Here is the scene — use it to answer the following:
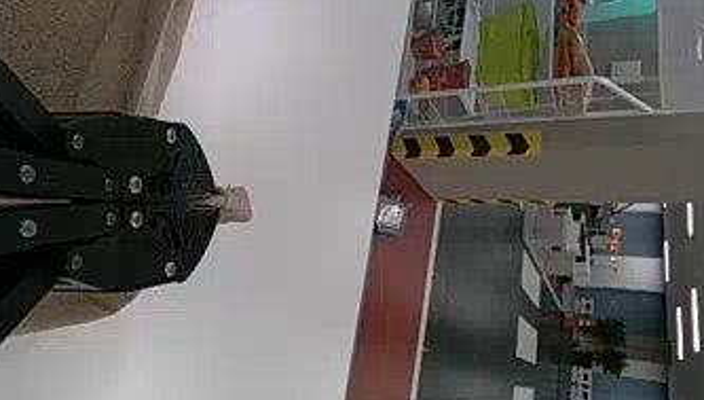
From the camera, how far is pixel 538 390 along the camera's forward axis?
313.04 inches

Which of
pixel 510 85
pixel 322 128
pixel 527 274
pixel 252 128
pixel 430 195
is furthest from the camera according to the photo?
pixel 527 274

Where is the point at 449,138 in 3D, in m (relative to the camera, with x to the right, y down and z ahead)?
(0.514, -0.323, 2.400)

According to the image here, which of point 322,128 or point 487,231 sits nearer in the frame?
point 322,128

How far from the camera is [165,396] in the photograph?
1.190ft

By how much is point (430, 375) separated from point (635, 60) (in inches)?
93.55

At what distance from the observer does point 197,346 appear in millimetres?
390

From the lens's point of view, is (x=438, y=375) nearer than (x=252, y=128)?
No

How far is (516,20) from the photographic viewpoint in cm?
168.1

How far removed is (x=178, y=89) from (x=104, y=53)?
3.02 inches

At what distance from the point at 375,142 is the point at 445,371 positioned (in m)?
3.29

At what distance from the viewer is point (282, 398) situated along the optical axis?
0.48 meters

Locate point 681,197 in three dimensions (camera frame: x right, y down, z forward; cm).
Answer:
(179.3, -1.2, 240.3)

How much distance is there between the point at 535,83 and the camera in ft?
5.00

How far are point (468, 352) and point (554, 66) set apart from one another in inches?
124.29

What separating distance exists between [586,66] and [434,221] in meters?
1.95

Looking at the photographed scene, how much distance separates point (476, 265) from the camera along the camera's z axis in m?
4.37

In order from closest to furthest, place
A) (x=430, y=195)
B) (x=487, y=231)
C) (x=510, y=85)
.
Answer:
(x=510, y=85) < (x=430, y=195) < (x=487, y=231)

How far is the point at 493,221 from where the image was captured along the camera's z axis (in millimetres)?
4947

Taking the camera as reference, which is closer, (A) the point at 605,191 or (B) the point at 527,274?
(A) the point at 605,191

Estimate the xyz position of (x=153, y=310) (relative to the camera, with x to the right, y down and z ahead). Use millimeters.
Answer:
(-151, 84, 355)

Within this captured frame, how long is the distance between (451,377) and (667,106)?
9.142 ft

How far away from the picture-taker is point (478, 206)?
4416 mm
